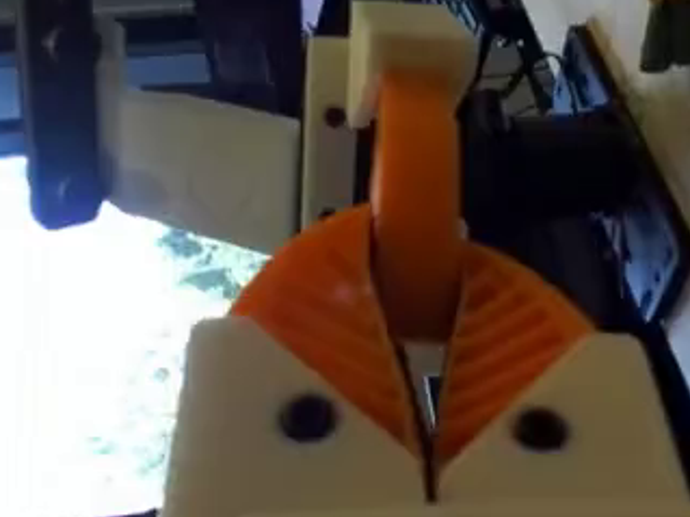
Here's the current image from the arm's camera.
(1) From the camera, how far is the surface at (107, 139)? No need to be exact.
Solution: That's 13 inches.
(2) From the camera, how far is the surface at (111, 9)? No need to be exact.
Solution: That's 133 inches.
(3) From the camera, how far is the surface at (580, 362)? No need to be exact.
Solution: That's 6 inches.
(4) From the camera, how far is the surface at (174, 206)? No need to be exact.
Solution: That's 13 inches.
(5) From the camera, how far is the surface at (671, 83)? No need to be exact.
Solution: That's 16 inches.
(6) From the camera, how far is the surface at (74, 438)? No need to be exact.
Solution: That's 120 inches.
